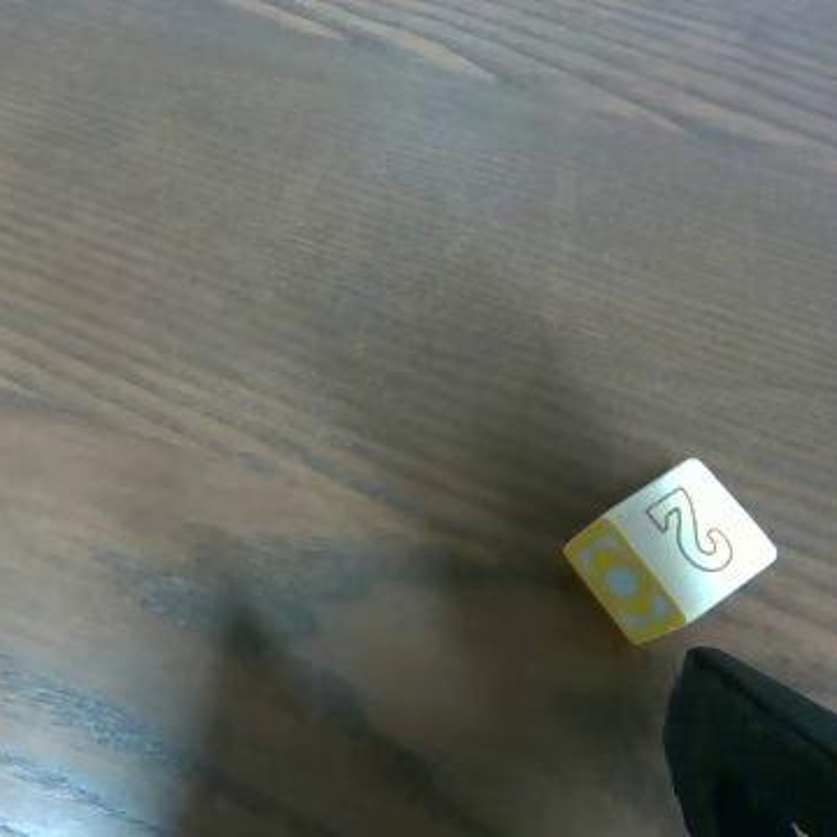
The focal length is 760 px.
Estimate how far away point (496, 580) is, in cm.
19.9
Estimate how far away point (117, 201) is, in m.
0.25
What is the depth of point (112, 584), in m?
0.19
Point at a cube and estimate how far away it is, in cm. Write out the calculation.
Position in the image: (675, 547)
Endpoints: (602, 603), (736, 502)
Size in pixels = √((736 − 602)² + (603 − 502)²) = 168 px
True size ≈ 4.0 cm
Depth = focal length × true size / size in pixels = 760 × 4.0 / 168 = 18.1 cm
